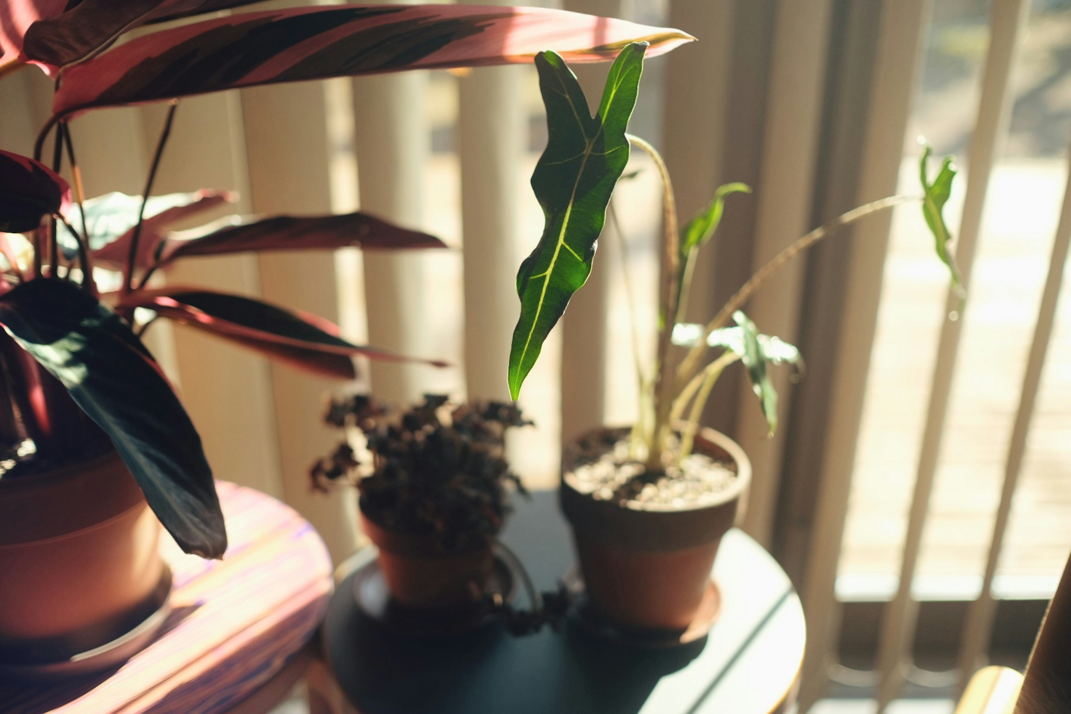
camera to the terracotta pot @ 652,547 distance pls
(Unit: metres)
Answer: Around 0.618 metres.
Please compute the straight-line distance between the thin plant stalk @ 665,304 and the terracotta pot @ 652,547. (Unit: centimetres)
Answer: roughly 15.3 centimetres
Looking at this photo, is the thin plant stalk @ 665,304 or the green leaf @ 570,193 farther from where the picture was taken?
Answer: The thin plant stalk is deeper.
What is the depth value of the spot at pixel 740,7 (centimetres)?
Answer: 83.0 centimetres from the camera.
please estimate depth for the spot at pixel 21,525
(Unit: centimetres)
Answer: About 53.7 centimetres.
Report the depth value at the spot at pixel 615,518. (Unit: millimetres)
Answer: The spot at pixel 615,518 sits about 619 millimetres away.
